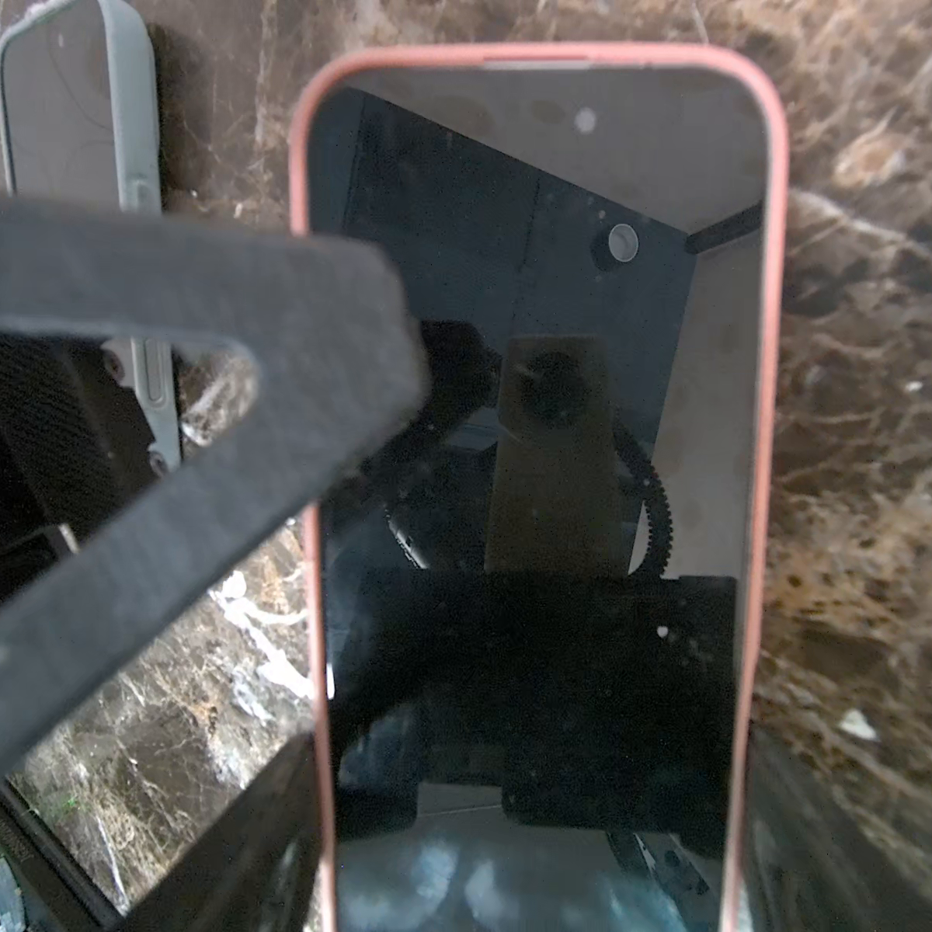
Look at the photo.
Up or down in image to aim the fingers at the phone at pixel (75, 66) = Up.
TCP approach distance the phone at pixel (75, 66) = 12.0 centimetres.
the phone at pixel (75, 66) left-right relation to gripper = Left.
